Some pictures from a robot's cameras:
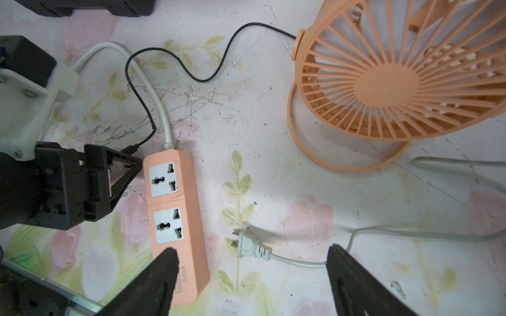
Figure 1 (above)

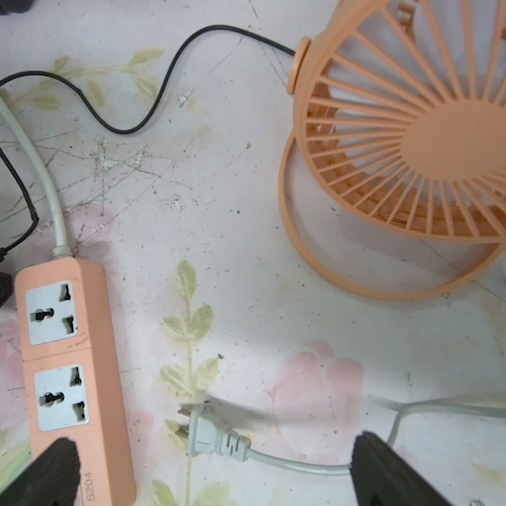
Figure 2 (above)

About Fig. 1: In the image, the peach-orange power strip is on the left.
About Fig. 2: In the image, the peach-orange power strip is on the left.
